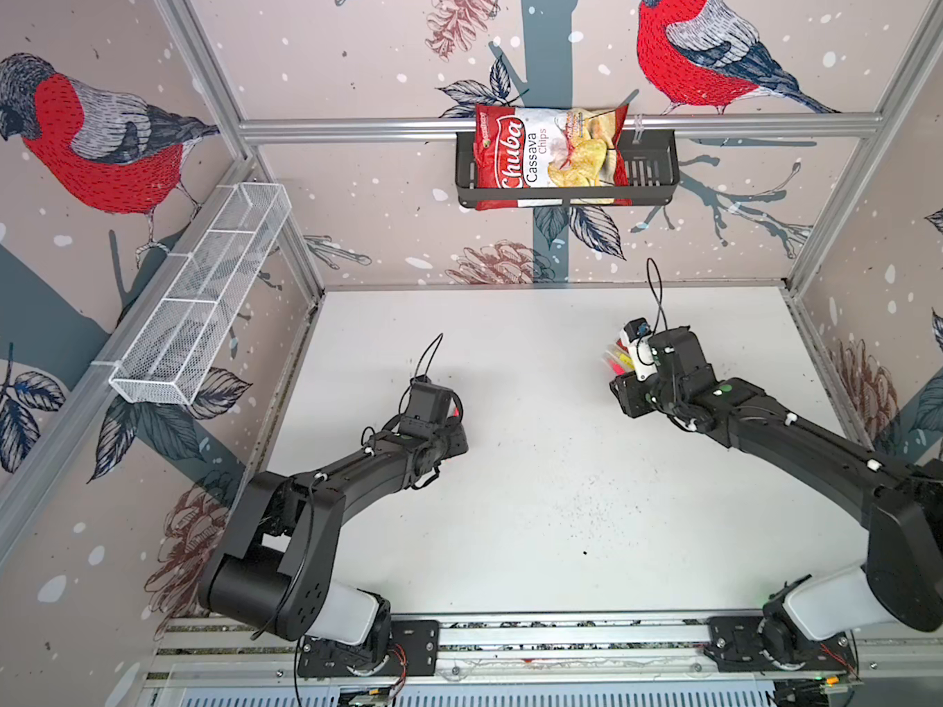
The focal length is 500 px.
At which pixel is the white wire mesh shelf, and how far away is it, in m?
(238, 235), 0.892 m
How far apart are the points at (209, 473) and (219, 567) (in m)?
0.528
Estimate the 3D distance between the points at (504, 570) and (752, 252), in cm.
90.1
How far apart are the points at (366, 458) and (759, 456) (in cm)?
45.4
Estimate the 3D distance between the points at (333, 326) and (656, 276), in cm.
77.4
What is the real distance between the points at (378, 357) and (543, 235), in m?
0.466
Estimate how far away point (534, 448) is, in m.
0.957
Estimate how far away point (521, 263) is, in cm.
123.4
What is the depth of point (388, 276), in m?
1.257
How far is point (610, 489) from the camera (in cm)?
91.2
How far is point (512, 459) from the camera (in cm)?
94.5
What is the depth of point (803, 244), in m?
1.189
